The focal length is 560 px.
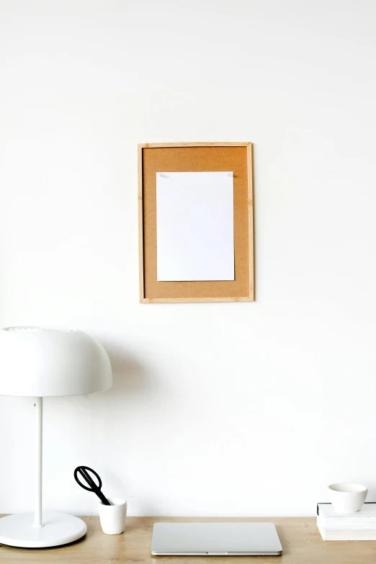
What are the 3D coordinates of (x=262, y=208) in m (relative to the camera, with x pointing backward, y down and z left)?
(-1.64, -0.22, -0.22)

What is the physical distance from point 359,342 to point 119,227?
787mm

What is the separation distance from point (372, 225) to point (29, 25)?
3.89 ft

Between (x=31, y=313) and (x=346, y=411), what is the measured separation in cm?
97

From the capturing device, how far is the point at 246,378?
64.4 inches

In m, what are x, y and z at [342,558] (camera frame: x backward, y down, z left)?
(-1.32, 0.66, -0.37)

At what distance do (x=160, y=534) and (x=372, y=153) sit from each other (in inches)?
48.1

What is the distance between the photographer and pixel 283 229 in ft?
5.40

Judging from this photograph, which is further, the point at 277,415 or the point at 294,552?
the point at 277,415

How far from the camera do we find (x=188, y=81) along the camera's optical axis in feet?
5.42

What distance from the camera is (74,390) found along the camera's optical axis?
1.35 metres

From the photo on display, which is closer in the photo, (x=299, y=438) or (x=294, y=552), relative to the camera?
(x=294, y=552)

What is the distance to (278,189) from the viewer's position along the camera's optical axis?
5.40 ft

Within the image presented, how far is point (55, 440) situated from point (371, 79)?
1420mm

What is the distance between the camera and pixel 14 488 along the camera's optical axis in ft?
5.41

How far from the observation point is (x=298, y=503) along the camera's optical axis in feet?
5.31

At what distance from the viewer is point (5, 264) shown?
166 centimetres

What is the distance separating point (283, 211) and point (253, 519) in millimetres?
892

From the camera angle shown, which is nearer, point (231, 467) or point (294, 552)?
point (294, 552)

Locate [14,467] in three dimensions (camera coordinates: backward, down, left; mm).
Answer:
(-1648, 549, 516)

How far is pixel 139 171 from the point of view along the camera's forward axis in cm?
164
